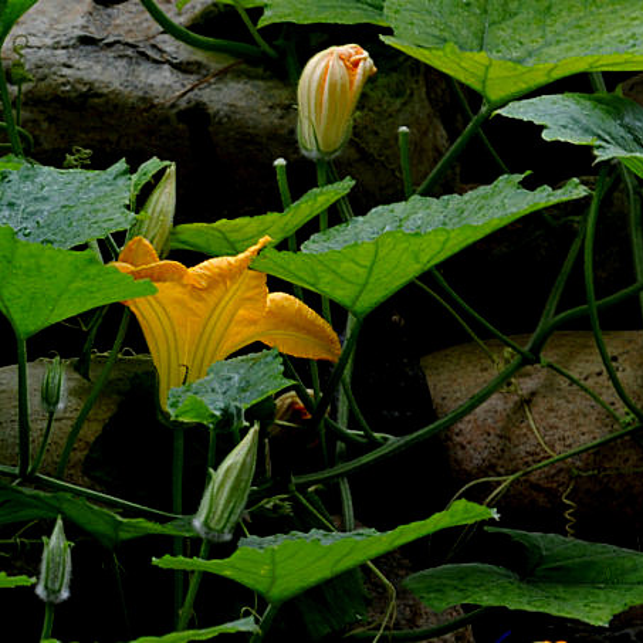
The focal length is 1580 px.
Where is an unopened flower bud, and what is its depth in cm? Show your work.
Pixel: (227, 491)
Endpoints: (207, 540), (257, 425)
Span in the image = √((257 - 207)² + (540 - 425)²) = 125 px
Real span ≈ 7.6 cm
Depth = focal length · real span / span in the image = 1580 · 7.6 / 125 = 96.1 cm
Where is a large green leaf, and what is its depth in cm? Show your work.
Pixel: (317, 554)
Endpoints: (158, 565), (493, 517)
Span in the image = √((493 - 158)² + (565 - 517)²) = 338 px
Real span ≈ 20.2 cm
Depth = focal length · real span / span in the image = 1580 · 20.2 / 338 = 94.4 cm
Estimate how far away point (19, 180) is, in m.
1.105
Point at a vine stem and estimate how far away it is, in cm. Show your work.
Pixel: (592, 300)
Endpoints: (601, 172), (635, 416)
Span in the image = √((635 - 601)² + (416 - 172)²) = 246 px
Real span ≈ 20.2 cm
Depth = focal length · real span / span in the image = 1580 · 20.2 / 246 = 129.7 cm
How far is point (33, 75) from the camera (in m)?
1.511
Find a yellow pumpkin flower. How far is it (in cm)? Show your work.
Pixel: (215, 314)
Endpoints: (129, 300), (337, 339)
Span in the image = √((337 - 129)² + (339 - 300)²) = 212 px
Real span ≈ 14.7 cm
Depth = focal length · real span / span in the image = 1580 · 14.7 / 212 = 109.6 cm
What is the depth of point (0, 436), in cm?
128.9
